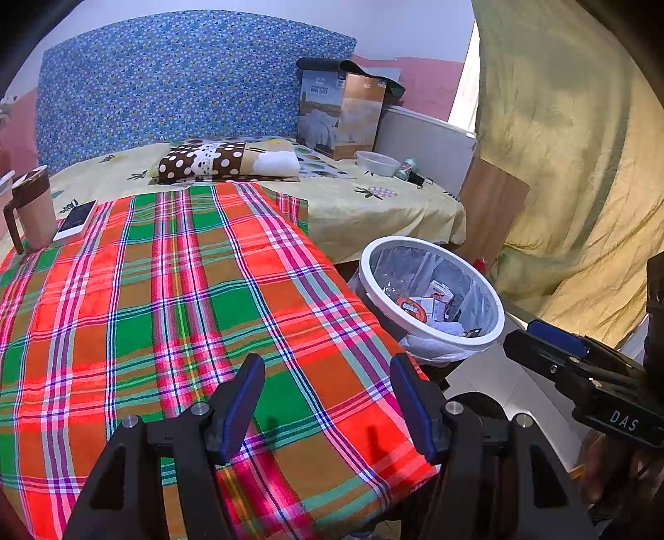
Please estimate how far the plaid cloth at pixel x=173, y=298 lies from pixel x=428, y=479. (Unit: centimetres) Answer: ~27.9 cm
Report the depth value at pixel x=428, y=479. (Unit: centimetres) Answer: ~14.1 cm
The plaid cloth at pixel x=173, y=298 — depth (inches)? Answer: ~8.9 in
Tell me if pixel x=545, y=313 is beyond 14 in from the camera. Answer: yes
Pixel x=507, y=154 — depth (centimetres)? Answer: ~80.9 cm
